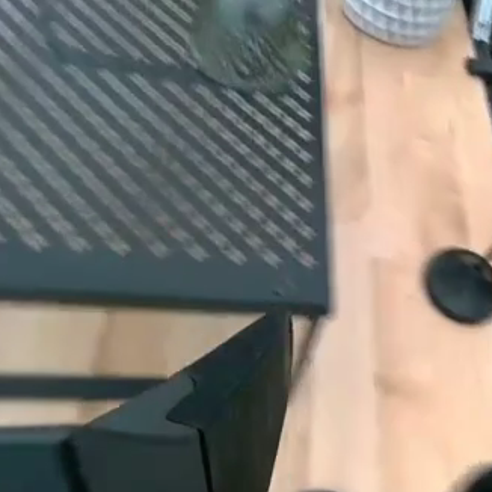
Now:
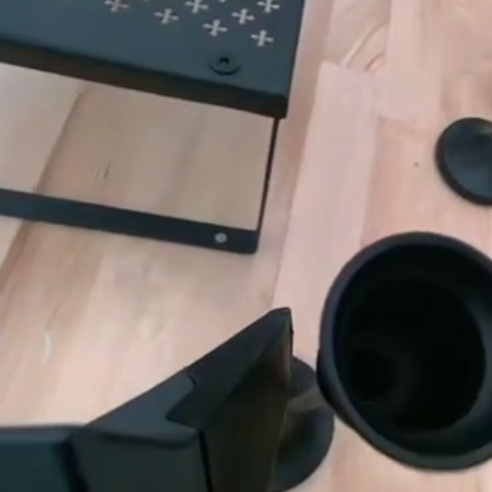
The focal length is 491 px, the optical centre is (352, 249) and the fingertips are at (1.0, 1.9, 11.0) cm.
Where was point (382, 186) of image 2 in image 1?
[383, 322]
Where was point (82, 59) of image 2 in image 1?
[165, 300]
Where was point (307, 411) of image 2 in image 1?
out of view
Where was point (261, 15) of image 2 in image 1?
[305, 243]
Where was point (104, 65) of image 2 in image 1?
[185, 302]
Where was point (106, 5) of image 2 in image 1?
[192, 258]
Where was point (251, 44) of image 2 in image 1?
[301, 267]
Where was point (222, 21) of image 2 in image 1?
[276, 252]
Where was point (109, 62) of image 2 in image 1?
[187, 300]
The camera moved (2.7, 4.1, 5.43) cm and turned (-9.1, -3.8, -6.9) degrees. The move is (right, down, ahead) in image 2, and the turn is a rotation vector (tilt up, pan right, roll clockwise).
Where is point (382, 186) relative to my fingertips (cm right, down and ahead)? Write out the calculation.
Match in image 1: (383, 322)
Lens distortion: small
Corrected for the turn = (383, 322) rotated by (9.1, 3.8, 6.9) degrees = (411, 249)
Shift in y = 249 - 186 = 63 px
Pixels from centre = 249 - 249 = 0 px
Depth = (focal length * move down - pixels from centre * move ahead) / shift = (491 * 4.1 - 0 * 5.43) / 63 = (2013.1 - 0) / 63 = 2013.1 / 63 = 32.0 cm
Right of the camera = (x - centre x) * depth / focal length = (382 - 352) * 32.0 / 491 = 2.0 cm
Down from the camera = (y - centre y) * depth / focal length = (186 - 249) * 32.0 / 491 = -4.1 cm
Offset = (right, down, depth) - fingertips = (2.0, -4.1, 32.0) - (1.0, 1.9, 11.0) = (1.0, -6.0, 21.0) cm
Would the fingertips close on that exact spot? no
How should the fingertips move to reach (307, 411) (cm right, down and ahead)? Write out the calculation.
Match in image 1: out of view, so can't triangulate
Depth by eye ≈ 24.8 cm
Right of the camera = (x - centre x) * depth / focal length = (307 - 352) * 24.8 / 491 = -2.3 cm
Down from the camera = (y - centre y) * depth / focal length = (411 - 249) * 24.8 / 491 = 8.2 cm
Offset = (right, down, depth) - fingertips = (-2.3, 8.2, 24.8) - (1.0, 1.9, 11.0) = (-3.3, 6.3, 13.8) cm
Would the fingertips close on that exact spot? no
